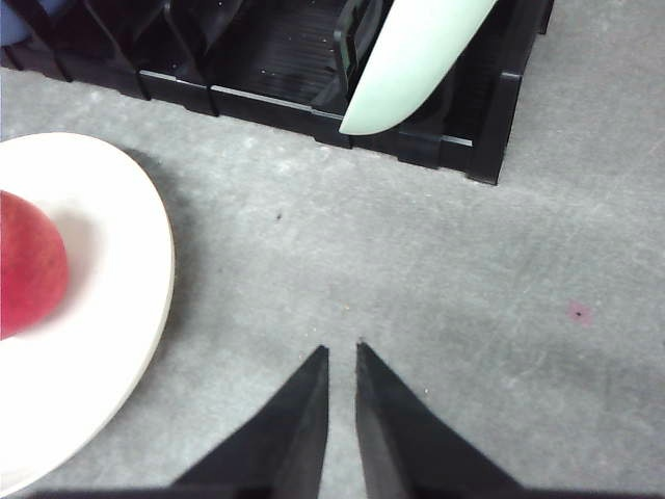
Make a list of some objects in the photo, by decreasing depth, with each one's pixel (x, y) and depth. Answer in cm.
black dish rack: [297, 66]; 29.7 cm
white plate: [62, 377]; 24.6 cm
red apple: [33, 265]; 22.6 cm
white plate: [419, 42]; 14.2 cm

